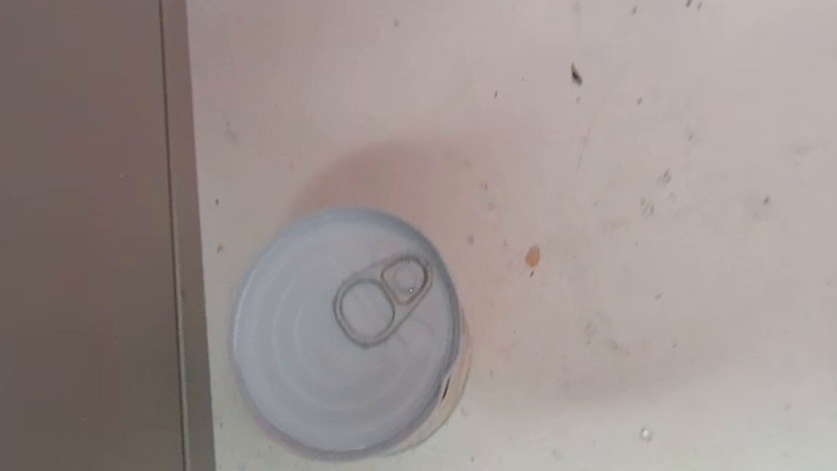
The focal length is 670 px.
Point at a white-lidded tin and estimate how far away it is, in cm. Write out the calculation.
Pixel: (347, 319)
Edge pixels: (320, 213), (372, 454)
Apparent size = √((372 − 320)² + (454 − 213)²) = 247 px
Actual size ≈ 7.4 cm
Distance from the camera = focal length × actual size / apparent size = 670 × 7.4 / 247 = 20.1 cm
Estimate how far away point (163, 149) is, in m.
0.276
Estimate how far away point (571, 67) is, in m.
0.299
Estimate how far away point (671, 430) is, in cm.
25.6
